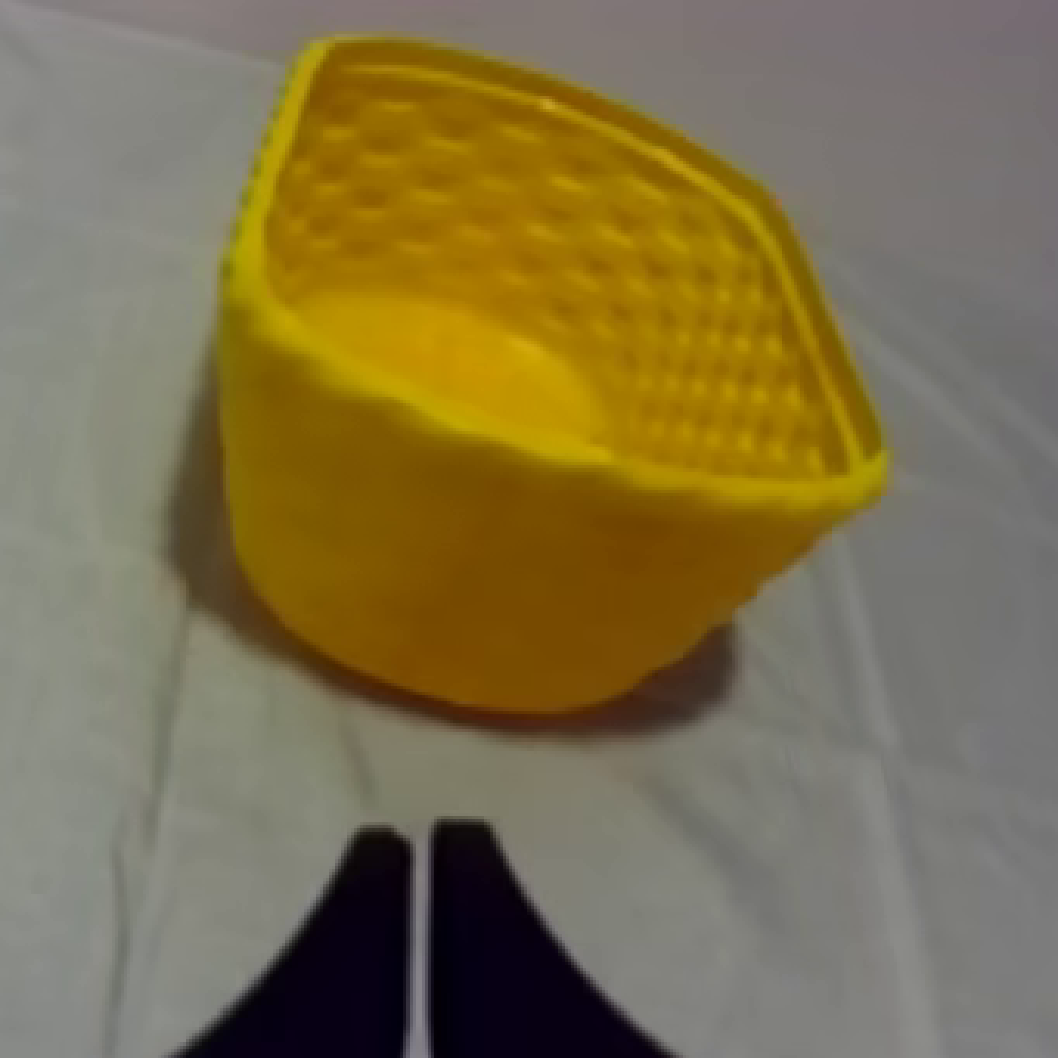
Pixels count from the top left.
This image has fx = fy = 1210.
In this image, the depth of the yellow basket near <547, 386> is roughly 0.46 m.
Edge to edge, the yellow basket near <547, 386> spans 0.16 m.
